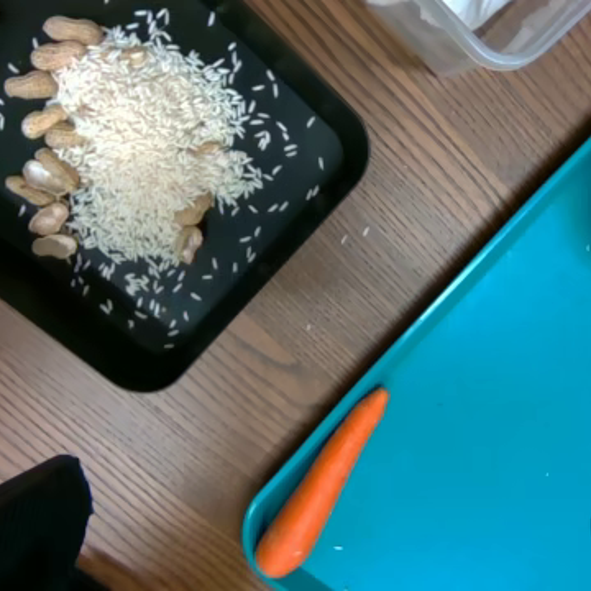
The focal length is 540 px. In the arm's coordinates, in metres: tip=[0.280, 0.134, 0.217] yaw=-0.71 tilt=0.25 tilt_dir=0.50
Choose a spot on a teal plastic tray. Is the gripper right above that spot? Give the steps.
Teal plastic tray: at (555, 375)
Going straight down, the gripper lands at: (306, 270)
Offset right in the picture ≈ 0.158 m
Offset up in the picture ≈ -0.067 m
Picture right, in the arm's axes = (cos(yaw), sin(yaw)) = (cos(-0.71), sin(-0.71)) = (0.758, -0.652)
Picture up, in the arm's axes = (-sin(yaw), cos(yaw)) = (0.652, 0.758)
Move = offset right × picture right + offset up × picture up = 0.158 × (0.758, -0.652) + (-0.067) × (0.652, 0.758) = (0.076, -0.154) m
Goal = tip + move = (0.280, 0.134) + (0.076, -0.154) = (0.356, -0.020) m
Distance to move = √(0.076² + (-0.154)²) = 0.172 m
Lined up (within 0.02 m)? 0.172 ≥ 0.02, so no
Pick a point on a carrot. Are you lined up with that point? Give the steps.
Carrot: at (296, 527)
Going straight down, the gripper lands at: (306, 270)
Offset right in the picture ≈ -0.007 m
Offset up in the picture ≈ -0.153 m
Picture right, in the arm's axes = (cos(yaw), sin(yaw)) = (cos(-0.71), sin(-0.71)) = (0.758, -0.652)
Picture up, in the arm's axes = (-sin(yaw), cos(yaw)) = (0.652, 0.758)
Move = offset right × picture right + offset up × picture up = -0.007 × (0.758, -0.652) + (-0.153) × (0.652, 0.758) = (-0.105, -0.111) m
Goal = tip + move = (0.280, 0.134) + (-0.105, -0.111) = (0.175, 0.023) m
Distance to move = √((-0.105)² + (-0.111)²) = 0.153 m
Lined up (within 0.02 m)? 0.153 ≥ 0.02, so no
